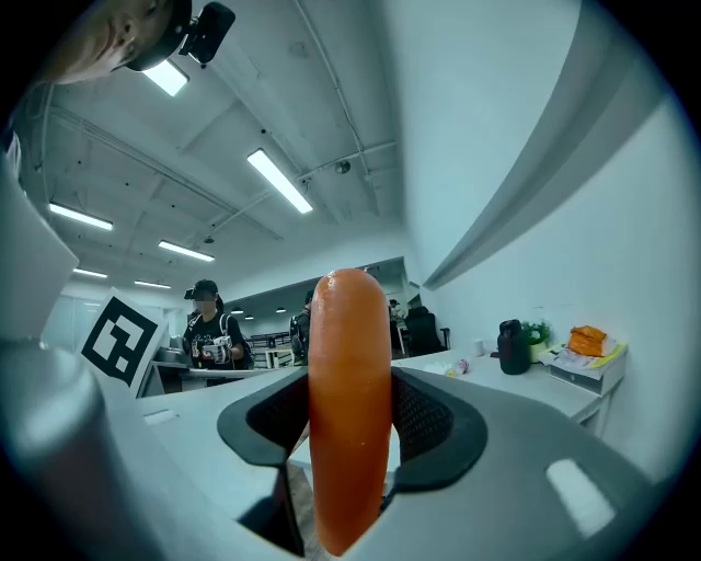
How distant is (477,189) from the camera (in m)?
0.61

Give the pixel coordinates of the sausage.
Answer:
(351,416)

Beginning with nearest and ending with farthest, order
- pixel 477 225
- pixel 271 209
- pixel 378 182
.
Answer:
pixel 477 225 < pixel 378 182 < pixel 271 209

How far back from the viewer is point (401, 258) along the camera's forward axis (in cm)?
299.3

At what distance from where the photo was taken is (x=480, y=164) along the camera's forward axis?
0.52 m

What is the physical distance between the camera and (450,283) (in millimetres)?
1693

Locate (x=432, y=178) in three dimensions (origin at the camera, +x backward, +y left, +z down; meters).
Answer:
(-1.087, -0.637, -0.812)

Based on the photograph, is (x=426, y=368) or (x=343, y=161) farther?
(x=343, y=161)

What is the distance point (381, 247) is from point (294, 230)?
2087 mm

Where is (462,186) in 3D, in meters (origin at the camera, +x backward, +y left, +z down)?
(-0.730, -0.615, -0.523)

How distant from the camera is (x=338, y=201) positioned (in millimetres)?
2870

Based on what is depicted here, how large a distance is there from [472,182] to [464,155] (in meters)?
0.14

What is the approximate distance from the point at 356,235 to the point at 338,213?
1.848ft

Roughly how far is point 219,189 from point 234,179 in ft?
1.14

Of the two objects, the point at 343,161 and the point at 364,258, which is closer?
the point at 343,161

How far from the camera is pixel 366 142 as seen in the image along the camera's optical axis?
5.543 feet

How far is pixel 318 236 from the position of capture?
3.56 meters

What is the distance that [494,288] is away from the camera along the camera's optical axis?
0.89 m
